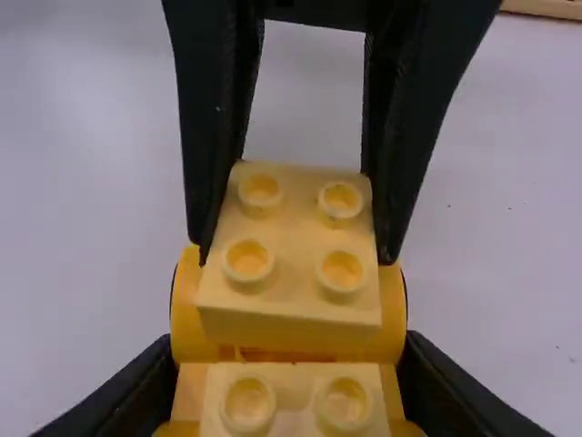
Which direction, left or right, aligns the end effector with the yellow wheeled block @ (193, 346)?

My answer: left.

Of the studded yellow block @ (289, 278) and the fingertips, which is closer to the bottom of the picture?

The fingertips are closer to the bottom edge than the studded yellow block @ (289, 278).

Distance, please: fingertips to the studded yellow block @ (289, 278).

The fingertips are 1.6 in from the studded yellow block @ (289, 278).

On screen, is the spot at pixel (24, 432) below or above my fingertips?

In the frame, the spot at pixel (24, 432) is below the fingertips.

